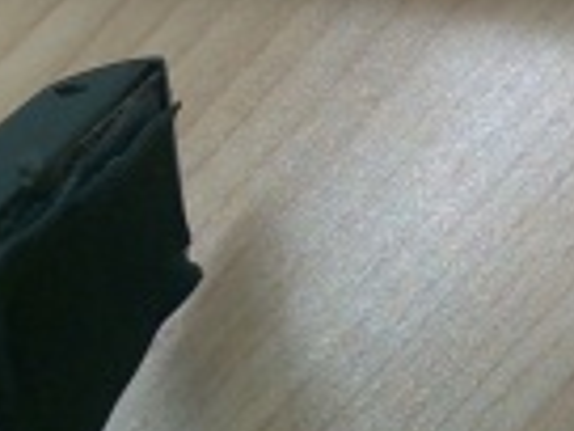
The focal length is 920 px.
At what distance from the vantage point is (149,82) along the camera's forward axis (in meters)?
0.095

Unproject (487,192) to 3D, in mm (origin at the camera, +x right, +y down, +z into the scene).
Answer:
(25, -3, 115)

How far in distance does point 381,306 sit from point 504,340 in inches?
0.61

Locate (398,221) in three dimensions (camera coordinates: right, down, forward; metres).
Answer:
(0.014, 0.001, 0.116)

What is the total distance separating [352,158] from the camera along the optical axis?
0.394 ft

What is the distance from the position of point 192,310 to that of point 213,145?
2.2 centimetres

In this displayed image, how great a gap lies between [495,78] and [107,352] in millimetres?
61

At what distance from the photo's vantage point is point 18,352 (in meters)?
0.076

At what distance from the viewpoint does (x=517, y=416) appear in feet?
0.348

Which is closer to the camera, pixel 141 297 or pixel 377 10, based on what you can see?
pixel 141 297

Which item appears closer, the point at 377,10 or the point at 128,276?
the point at 128,276

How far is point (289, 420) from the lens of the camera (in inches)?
4.40

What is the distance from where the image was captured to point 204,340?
117 mm

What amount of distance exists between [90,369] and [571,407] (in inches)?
2.10

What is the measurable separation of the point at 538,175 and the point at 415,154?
0.053ft

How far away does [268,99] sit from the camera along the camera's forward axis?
12.5 cm

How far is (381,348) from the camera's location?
0.112 m

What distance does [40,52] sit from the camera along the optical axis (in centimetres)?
13.5

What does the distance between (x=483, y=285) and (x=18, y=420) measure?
5.6 centimetres

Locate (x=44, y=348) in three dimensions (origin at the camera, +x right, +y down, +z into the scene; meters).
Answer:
(-0.018, 0.010, 0.079)
